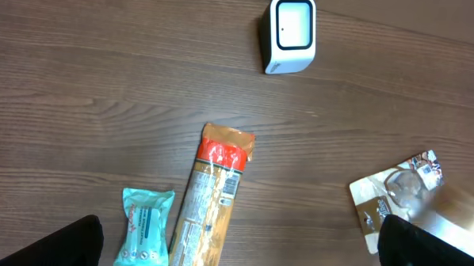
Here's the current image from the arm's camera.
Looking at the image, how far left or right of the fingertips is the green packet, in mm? left: 145 mm
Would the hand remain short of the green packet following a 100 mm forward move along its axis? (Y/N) Y
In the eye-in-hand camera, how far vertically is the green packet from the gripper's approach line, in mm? down: 272 mm
